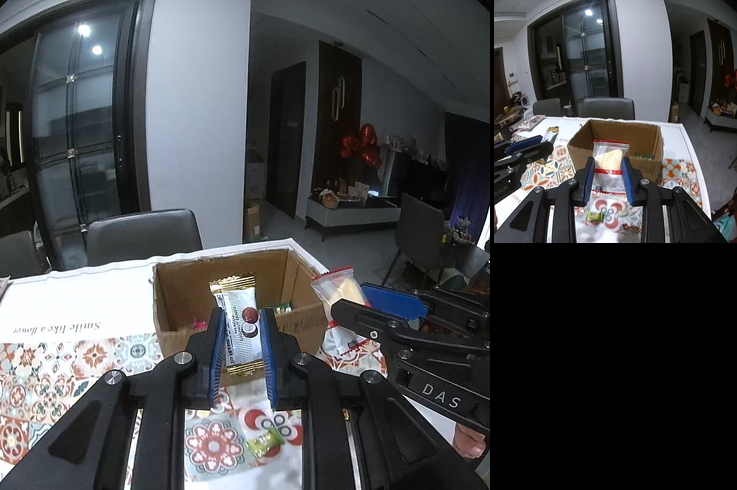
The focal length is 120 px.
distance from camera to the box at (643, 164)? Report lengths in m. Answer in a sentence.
The camera sees the box at (643, 164) at a depth of 0.23 meters.
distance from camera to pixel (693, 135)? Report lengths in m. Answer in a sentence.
The camera sees pixel (693, 135) at a depth of 1.68 meters.
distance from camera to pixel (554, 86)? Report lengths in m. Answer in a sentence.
The camera sees pixel (554, 86) at a depth of 2.18 meters.
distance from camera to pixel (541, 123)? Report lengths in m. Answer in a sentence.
The camera sees pixel (541, 123) at a depth of 0.74 meters.
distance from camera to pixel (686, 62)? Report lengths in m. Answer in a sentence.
The camera sees pixel (686, 62) at a depth of 2.74 meters.
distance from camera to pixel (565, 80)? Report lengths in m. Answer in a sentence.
The camera sees pixel (565, 80) at a depth of 3.07 meters.
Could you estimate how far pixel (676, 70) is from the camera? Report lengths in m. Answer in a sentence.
The camera depth at pixel (676, 70) is 3.16 meters.
